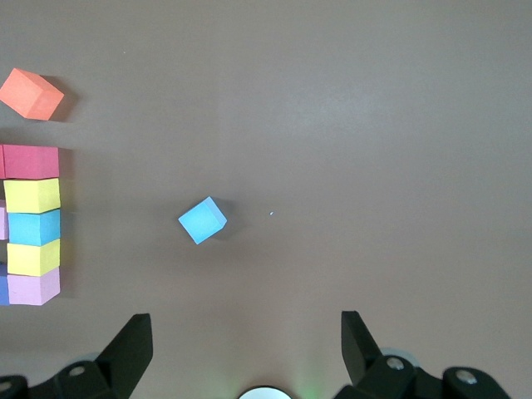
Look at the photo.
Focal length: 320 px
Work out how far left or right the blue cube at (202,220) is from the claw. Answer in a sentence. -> To line the gripper up with the blue cube at (202,220), it needs to move 105 mm left.
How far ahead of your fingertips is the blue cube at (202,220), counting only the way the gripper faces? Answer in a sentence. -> Along where the gripper points, the separation between its tips and the blue cube at (202,220) is 425 mm.
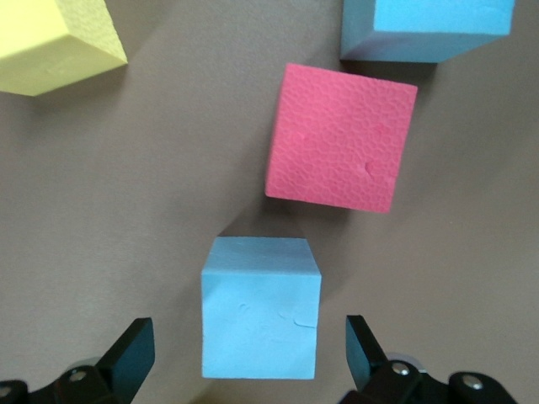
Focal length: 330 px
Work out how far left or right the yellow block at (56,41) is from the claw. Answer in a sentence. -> To line the gripper up with the yellow block at (56,41), it needs to move 81 mm left.
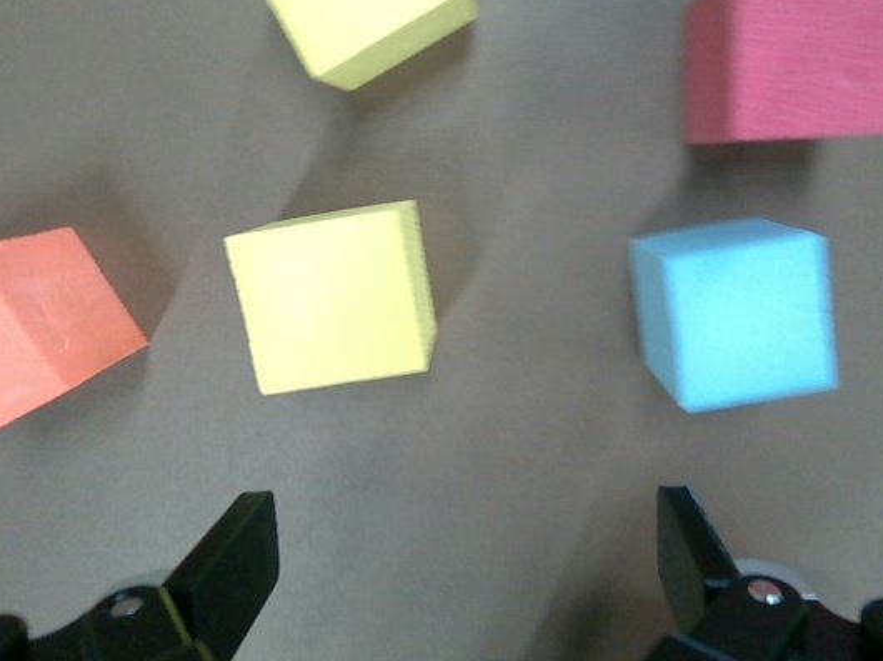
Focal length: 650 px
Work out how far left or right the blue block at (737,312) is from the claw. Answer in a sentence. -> To line the gripper up with the blue block at (737,312), it needs to move 97 mm right.
